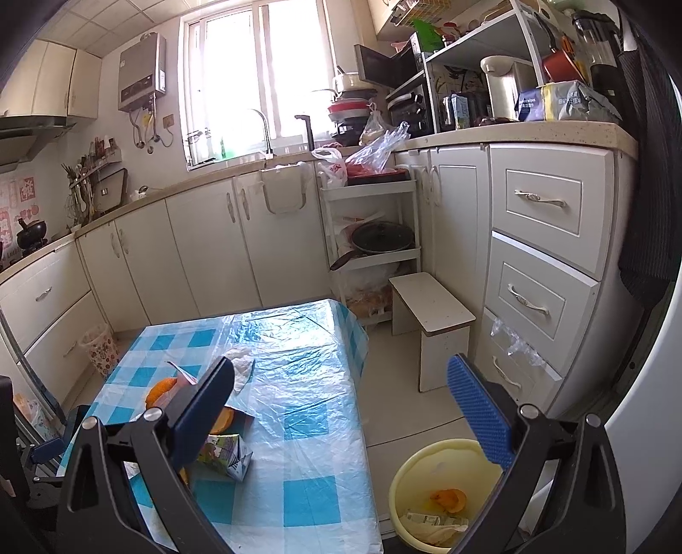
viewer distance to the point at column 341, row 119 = 48.0in
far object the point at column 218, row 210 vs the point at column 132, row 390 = the point at column 218, row 210
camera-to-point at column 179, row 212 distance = 40.9in
